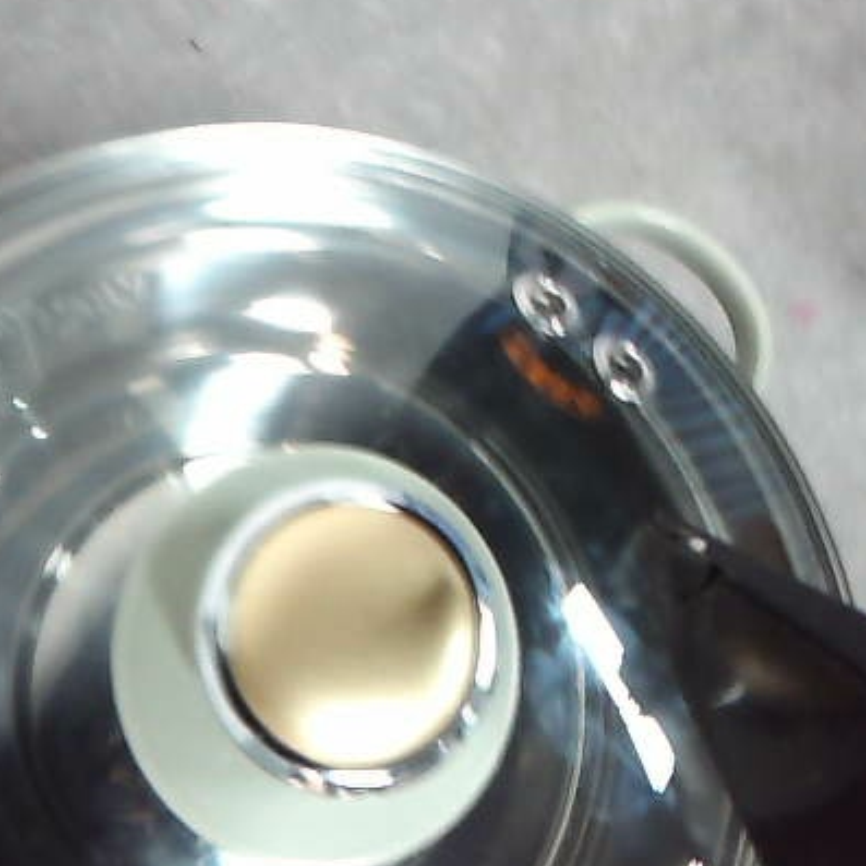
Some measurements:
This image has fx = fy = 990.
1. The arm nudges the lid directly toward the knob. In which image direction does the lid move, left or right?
right
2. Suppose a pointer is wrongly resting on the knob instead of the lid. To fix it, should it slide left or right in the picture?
left
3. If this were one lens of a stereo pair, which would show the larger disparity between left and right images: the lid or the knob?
the knob
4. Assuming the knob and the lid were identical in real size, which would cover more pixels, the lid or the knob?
the knob
